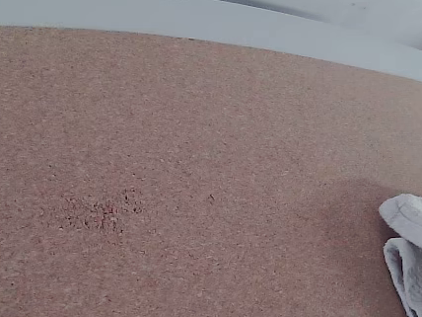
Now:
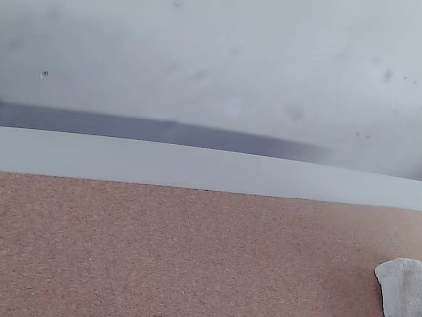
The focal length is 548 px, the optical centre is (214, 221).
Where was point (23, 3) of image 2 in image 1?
out of view
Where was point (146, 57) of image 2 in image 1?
out of view
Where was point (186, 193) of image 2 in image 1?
[168, 42]
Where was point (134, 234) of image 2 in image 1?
[102, 89]
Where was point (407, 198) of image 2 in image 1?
[417, 68]
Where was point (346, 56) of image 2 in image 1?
out of view
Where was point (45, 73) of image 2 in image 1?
out of view
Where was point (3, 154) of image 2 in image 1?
out of view
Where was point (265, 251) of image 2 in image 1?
[263, 112]
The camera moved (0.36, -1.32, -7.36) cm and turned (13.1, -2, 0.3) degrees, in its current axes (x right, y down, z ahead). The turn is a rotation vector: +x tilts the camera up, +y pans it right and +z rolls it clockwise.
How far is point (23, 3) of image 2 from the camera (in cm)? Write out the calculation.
Same point in image 1: out of view, so can't triangulate
Estimated depth ≈ 54.8 cm
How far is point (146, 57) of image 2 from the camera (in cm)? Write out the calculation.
Same point in image 1: out of view, so can't triangulate
Estimated depth ≈ 68.3 cm
